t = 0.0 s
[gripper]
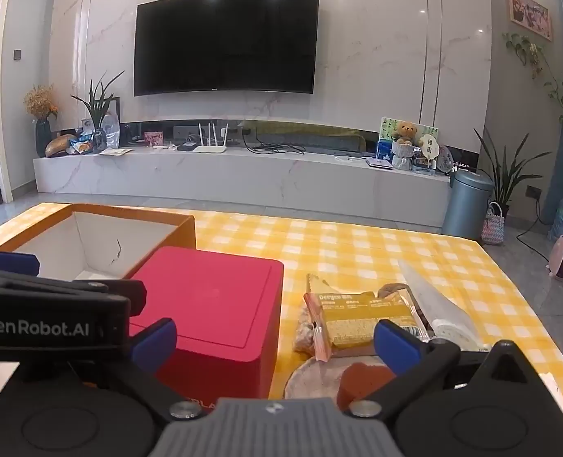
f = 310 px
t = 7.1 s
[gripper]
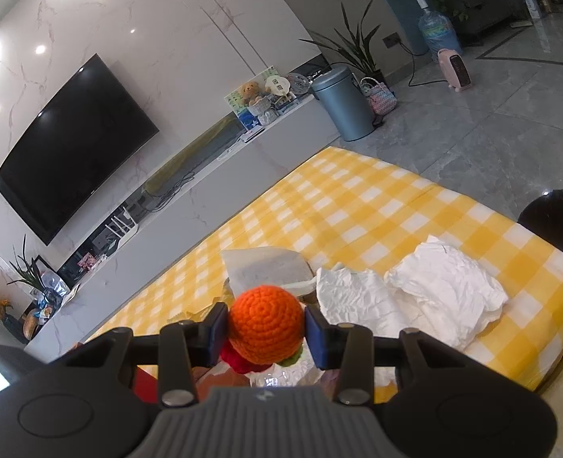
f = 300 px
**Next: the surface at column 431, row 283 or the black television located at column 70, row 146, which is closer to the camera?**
surface at column 431, row 283

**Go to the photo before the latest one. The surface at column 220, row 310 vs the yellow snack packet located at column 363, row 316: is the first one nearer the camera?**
yes

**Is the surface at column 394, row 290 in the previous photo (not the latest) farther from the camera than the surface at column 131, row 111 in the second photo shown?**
no

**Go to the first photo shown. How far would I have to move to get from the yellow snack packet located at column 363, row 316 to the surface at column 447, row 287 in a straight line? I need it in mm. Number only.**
229

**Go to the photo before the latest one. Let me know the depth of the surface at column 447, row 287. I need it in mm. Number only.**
423

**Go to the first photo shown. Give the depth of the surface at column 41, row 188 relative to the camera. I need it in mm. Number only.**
2030

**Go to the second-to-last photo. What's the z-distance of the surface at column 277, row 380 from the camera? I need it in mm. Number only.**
273

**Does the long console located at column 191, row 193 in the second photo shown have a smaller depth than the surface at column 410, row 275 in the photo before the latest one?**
no

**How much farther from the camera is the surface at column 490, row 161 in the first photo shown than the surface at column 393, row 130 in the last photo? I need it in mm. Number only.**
289

